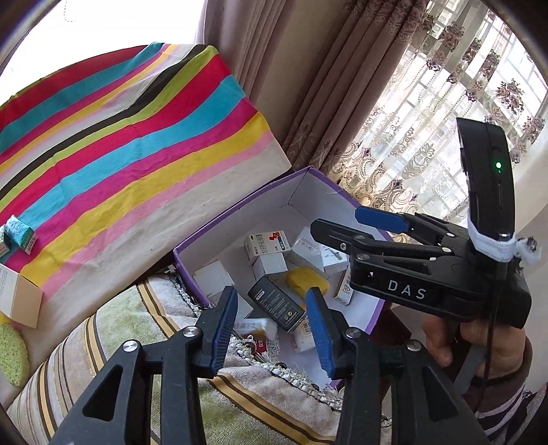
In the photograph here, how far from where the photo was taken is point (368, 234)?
0.422ft

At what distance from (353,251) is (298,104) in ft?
3.284

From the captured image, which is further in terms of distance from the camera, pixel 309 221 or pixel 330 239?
pixel 309 221

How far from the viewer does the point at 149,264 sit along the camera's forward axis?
202 millimetres

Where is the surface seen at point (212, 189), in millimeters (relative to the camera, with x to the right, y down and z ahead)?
(-81, -67, 286)

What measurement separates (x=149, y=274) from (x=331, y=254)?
304 millimetres

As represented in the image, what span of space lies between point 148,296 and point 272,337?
181mm

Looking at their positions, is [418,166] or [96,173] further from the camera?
[418,166]

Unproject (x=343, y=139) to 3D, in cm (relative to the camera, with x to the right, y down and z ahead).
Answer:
(33.6, -45.0, 85.9)

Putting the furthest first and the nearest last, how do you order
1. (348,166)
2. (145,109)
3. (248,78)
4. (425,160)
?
(348,166) → (425,160) → (248,78) → (145,109)

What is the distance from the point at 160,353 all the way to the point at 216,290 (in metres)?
0.184

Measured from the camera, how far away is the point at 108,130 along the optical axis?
0.289 meters

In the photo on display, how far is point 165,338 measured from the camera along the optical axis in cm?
12.4

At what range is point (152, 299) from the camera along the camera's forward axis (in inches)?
6.50

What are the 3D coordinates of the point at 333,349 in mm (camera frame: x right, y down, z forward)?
(24, 42, 69)

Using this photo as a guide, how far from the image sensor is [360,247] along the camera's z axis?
12.1 cm

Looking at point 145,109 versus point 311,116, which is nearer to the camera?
point 145,109

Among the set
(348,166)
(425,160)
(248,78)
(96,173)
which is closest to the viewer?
(96,173)

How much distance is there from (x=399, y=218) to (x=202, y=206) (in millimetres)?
230

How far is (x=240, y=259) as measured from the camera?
0.358 metres

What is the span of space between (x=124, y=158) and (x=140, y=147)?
37 millimetres

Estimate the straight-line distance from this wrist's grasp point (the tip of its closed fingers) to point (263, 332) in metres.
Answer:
0.166

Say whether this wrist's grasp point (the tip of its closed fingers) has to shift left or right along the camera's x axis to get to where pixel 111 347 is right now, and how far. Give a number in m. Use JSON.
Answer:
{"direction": "left", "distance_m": 0.112}

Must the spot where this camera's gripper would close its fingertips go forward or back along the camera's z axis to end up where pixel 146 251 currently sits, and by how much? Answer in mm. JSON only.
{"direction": "forward", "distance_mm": 77}

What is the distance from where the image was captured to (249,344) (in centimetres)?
16.1

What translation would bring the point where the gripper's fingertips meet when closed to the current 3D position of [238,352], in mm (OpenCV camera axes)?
(-25, 55, 17)

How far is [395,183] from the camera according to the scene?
0.881 m
